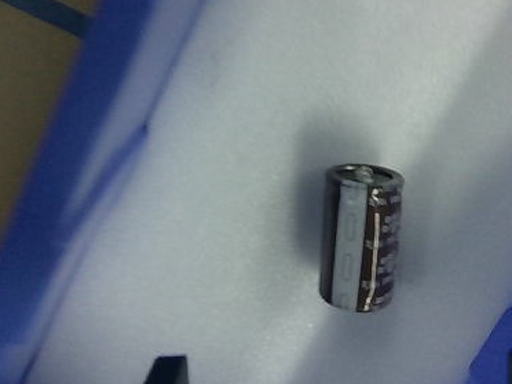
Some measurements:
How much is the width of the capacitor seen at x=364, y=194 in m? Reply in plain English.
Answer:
About 0.030m, judging by the image.
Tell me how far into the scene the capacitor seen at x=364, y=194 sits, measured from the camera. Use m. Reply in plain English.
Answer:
Depth: 0.249m.
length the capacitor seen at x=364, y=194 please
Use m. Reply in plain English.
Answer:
around 0.060m
